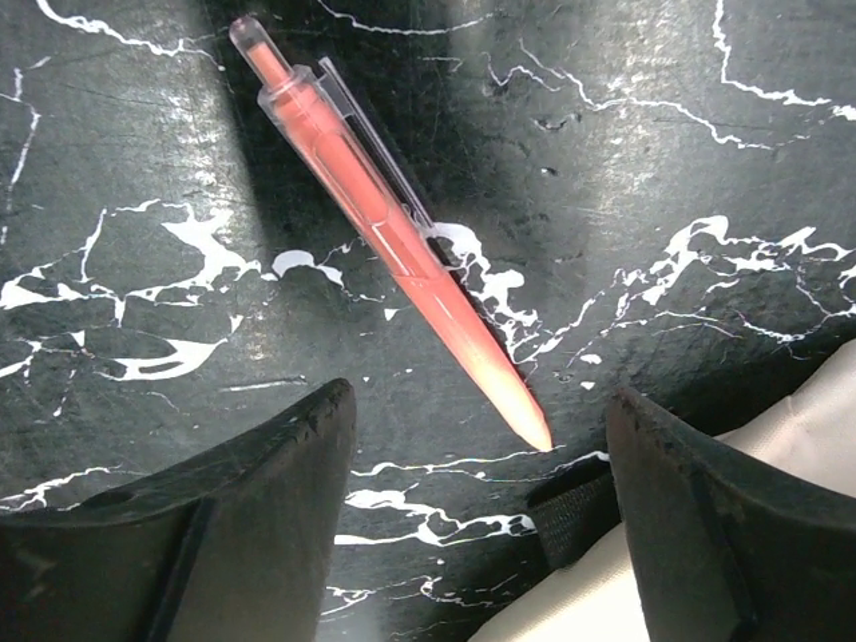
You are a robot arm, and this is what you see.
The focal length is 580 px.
**Question:** which way to nudge the arm for the orange-pink pen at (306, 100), left or right
**Answer:** From what I can see, left.

**Question:** How far from the camera would you say the orange-pink pen is? Round it.
**Answer:** Around 11 centimetres.

